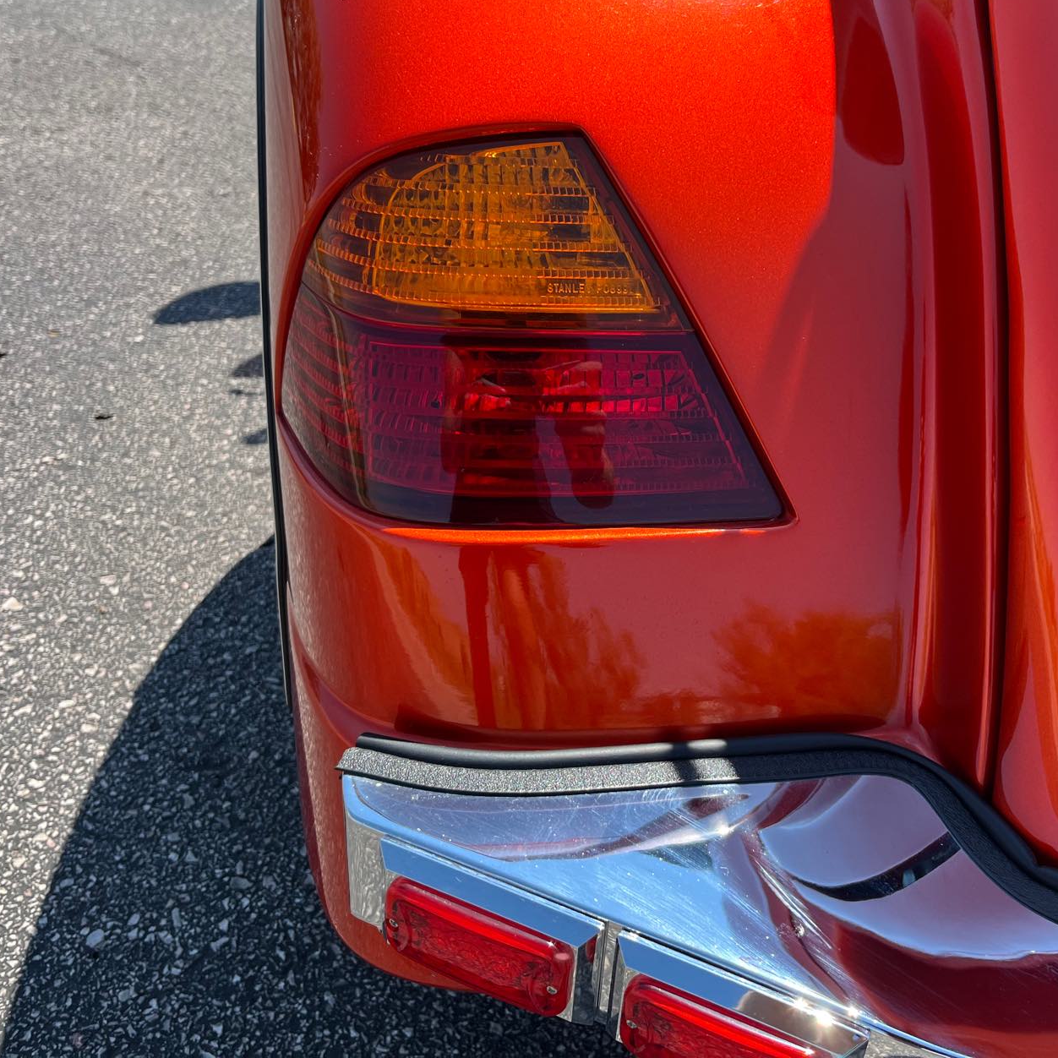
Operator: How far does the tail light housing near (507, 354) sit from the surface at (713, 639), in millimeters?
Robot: 165 mm.
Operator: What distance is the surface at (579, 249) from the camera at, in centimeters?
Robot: 85.2 cm.
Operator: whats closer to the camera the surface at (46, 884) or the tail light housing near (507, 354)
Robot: The tail light housing near (507, 354).
